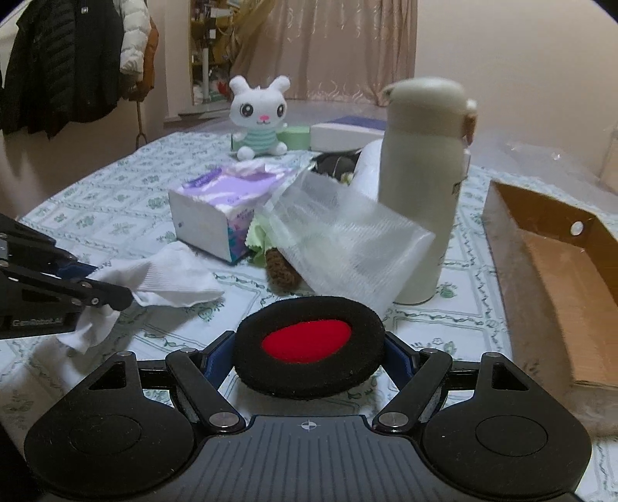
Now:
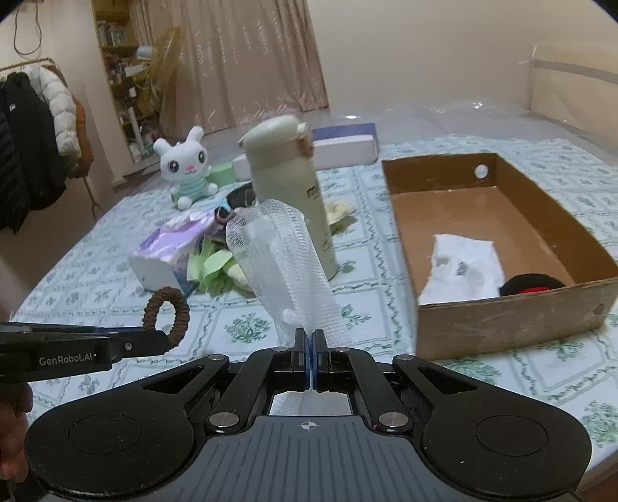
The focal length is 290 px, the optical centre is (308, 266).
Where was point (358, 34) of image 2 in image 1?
[460, 47]
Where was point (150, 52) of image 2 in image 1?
[241, 1]
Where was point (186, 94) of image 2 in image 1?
[265, 53]
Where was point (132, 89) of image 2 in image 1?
[213, 31]
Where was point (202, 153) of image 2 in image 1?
[282, 106]
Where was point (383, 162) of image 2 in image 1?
[496, 184]
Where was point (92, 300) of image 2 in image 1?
[107, 231]
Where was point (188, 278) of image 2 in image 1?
[248, 242]
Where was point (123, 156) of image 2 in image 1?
[184, 95]
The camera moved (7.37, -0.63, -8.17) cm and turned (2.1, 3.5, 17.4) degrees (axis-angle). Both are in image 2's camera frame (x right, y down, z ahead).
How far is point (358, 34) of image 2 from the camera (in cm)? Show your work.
Same point in image 1: (460, 47)
Lens distortion: too large to triangulate
Estimated depth ≈ 107.2 cm
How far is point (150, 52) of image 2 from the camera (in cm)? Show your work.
Same point in image 1: (241, 1)
Lens distortion: too large to triangulate
Estimated depth ≈ 127.3 cm
